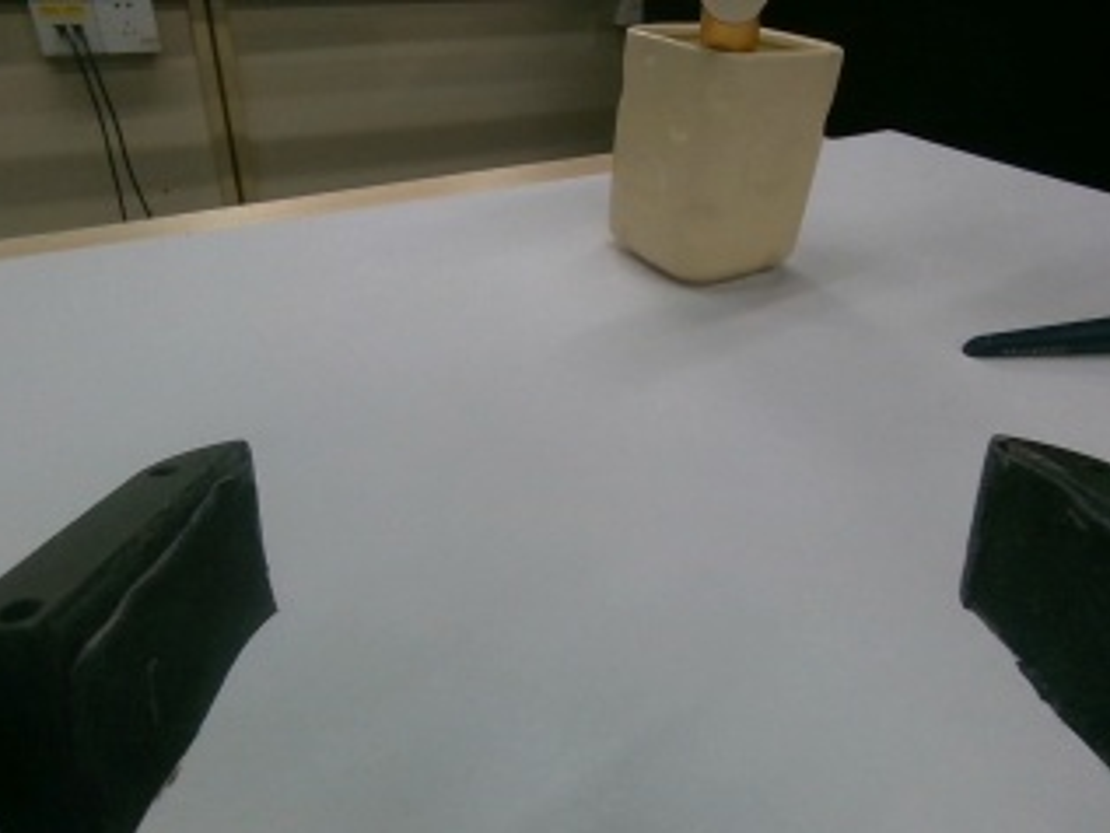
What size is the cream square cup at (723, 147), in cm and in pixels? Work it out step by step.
Actual size ≈ 10.2 cm
Edges: (709, 280), (733, 54)
Size in the image = √((733 - 709)² + (280 - 54)²) = 227 px
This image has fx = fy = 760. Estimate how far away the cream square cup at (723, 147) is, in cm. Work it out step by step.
Distance = focal length · actual size / size in the image = 760 · 10.2 / 227 = 34.1 cm
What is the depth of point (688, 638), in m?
0.200
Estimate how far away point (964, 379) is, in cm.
31.9
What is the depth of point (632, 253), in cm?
41.2
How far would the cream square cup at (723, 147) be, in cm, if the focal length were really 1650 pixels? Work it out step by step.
Distance = focal length · actual size / size in the image = 1650 · 10.2 / 227 = 74.1 cm
